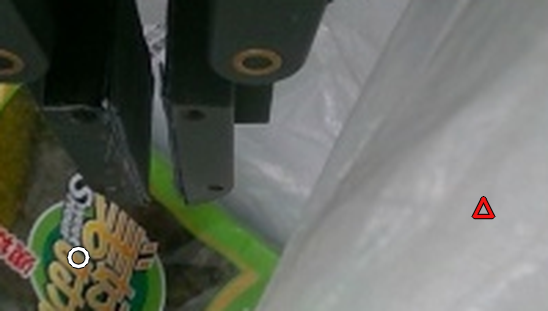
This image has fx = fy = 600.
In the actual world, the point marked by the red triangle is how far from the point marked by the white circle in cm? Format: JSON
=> {"result_cm": 12.3}
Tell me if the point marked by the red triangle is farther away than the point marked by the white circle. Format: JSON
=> {"result": false}
